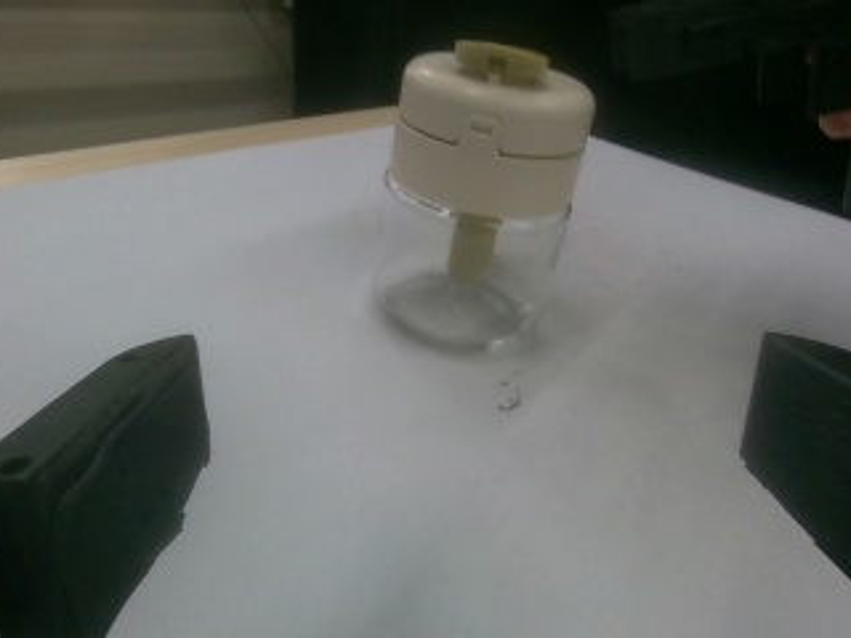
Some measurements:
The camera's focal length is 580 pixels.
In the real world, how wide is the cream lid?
About 7.2 centimetres.
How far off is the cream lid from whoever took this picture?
About 20.5 centimetres.
